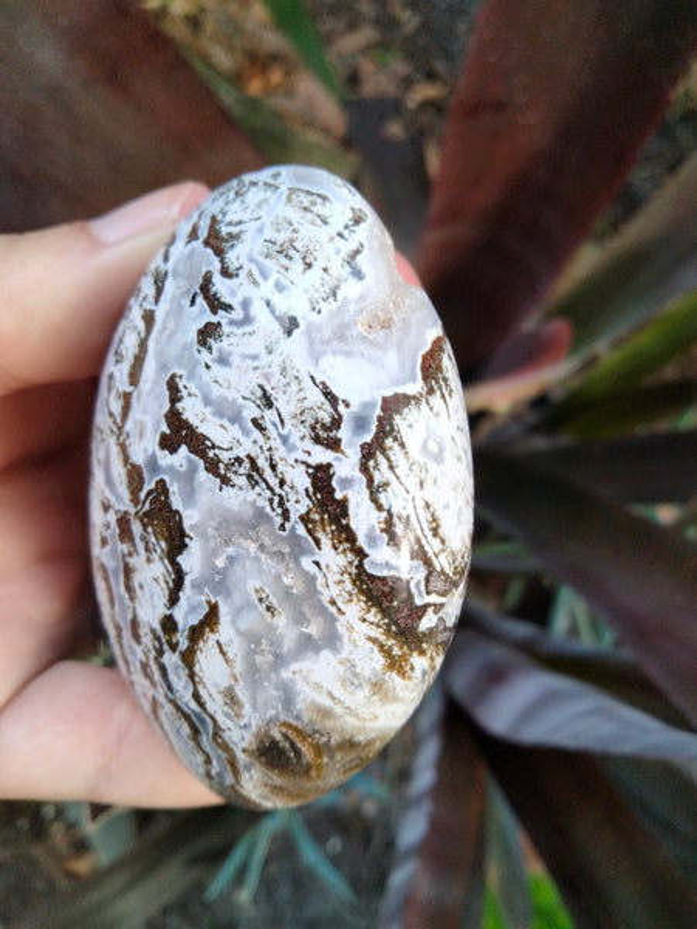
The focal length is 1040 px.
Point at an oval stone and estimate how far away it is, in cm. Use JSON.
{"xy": [281, 486], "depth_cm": 11.8}
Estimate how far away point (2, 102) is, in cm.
13.4
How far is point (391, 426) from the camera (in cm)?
11.7
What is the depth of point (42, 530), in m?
0.165
